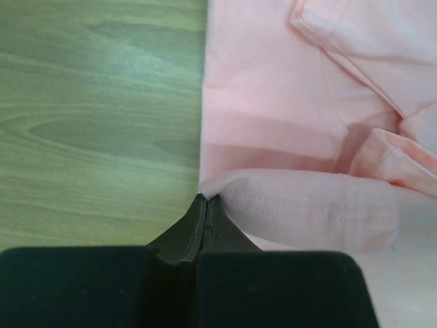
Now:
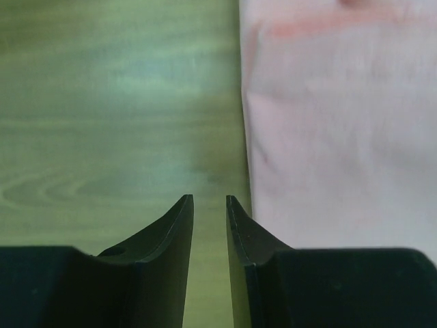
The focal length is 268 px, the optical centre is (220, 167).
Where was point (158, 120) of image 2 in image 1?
[119, 80]
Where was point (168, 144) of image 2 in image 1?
[125, 103]
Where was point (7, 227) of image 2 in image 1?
out of view
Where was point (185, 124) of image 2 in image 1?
[143, 88]
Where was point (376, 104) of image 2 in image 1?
[304, 107]
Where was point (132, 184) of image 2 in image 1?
[84, 134]
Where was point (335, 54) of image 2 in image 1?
[277, 57]
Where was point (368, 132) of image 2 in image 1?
[295, 129]
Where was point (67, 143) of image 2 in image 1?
[31, 82]
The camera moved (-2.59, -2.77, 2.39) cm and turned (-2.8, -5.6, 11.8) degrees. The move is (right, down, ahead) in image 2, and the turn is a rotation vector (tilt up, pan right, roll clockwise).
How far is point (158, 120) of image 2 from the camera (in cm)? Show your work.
Match in image 1: (119, 80)
Lens distortion: small
Corrected for the turn = (119, 80) rotated by (2.8, 5.6, -11.8) degrees = (130, 88)
Shift in y = 88 - 120 = -32 px
Pixels from centre = 88 - 167 = -79 px
Depth = (focal length * move down - pixels from centre * move ahead) / shift = (268 * (-2.77) - (-79) * 2.39) / (-32) = (-742.36 - (-188.81)) / (-32) = -553.55 / (-32) = 17.3 cm
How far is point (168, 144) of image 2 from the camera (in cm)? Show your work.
Match in image 1: (125, 103)
Lens distortion: small
Corrected for the turn = (125, 103) rotated by (2.8, 5.6, -11.8) degrees = (141, 109)
Shift in y = 109 - 144 = -35 px
Pixels from centre = 109 - 167 = -58 px
Depth = (focal length * move down - pixels from centre * move ahead) / shift = (268 * (-2.77) - (-58) * 2.39) / (-35) = (-742.36 - (-138.62)) / (-35) = -603.74 / (-35) = 17.2 cm
